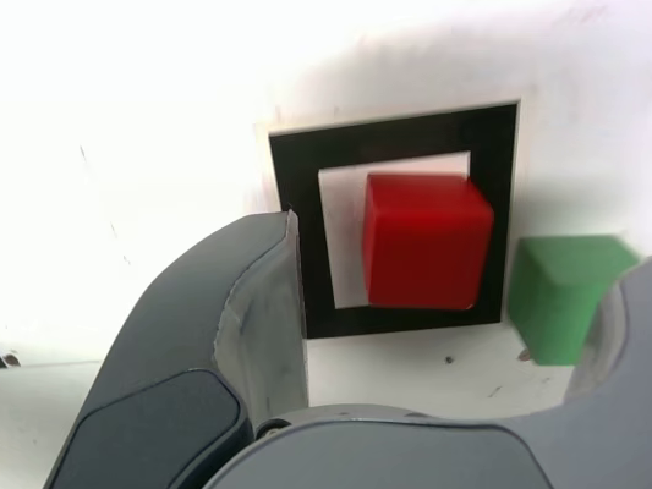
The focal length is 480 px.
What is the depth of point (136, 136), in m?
0.196
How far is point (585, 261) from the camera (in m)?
0.191
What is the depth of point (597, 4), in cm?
16.4
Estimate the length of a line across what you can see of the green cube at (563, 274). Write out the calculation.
Actual span ≈ 5.3 cm
Endpoints: (523, 341), (587, 236)
Apparent span = √((587 − 523)² + (341 − 236)²) = 123 px
